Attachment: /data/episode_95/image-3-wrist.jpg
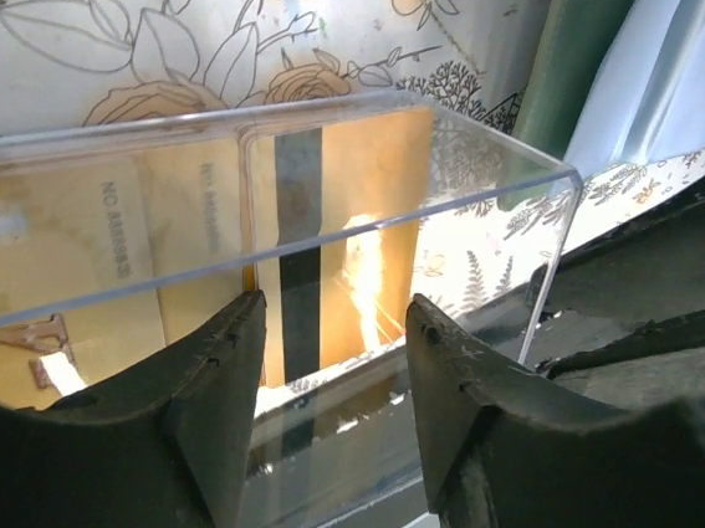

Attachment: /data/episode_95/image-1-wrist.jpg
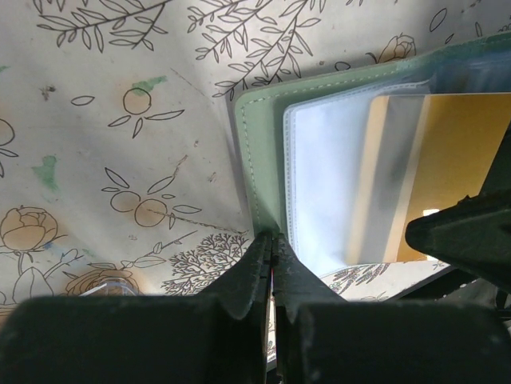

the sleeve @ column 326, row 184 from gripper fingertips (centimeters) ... 3.4
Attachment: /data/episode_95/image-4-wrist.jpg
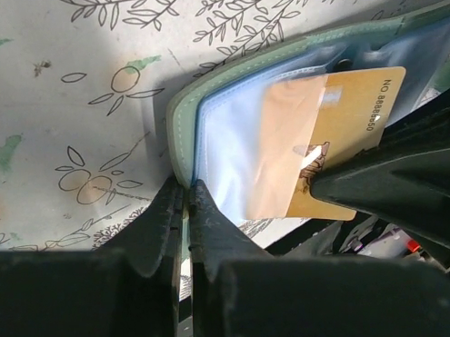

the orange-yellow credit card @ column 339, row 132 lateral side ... right
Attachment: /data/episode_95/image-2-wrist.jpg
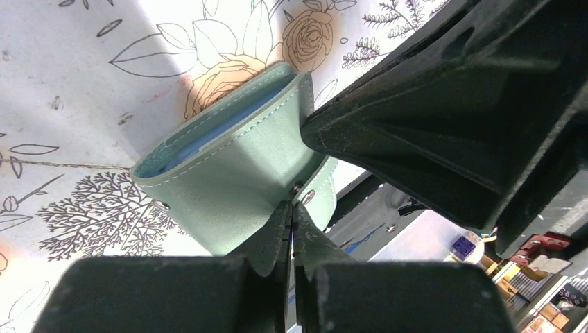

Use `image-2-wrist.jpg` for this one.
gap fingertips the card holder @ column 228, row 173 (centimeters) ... 4.4
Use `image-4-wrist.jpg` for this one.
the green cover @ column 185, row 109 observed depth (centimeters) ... 12.1
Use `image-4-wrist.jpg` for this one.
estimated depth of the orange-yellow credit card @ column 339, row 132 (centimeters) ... 15.9
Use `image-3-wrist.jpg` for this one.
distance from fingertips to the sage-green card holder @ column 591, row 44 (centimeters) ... 11.0
